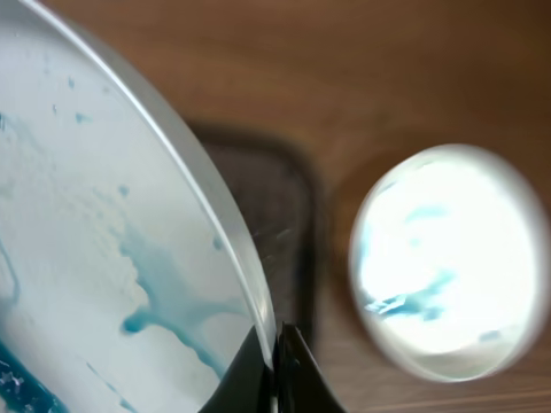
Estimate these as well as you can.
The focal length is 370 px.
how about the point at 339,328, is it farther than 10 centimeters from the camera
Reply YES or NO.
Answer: YES
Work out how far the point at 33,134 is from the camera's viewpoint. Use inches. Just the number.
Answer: 4.8
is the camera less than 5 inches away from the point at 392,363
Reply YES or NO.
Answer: NO
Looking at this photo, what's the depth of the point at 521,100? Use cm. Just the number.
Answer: 37.9
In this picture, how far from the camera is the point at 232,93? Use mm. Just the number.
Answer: 287
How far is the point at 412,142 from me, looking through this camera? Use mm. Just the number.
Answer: 330
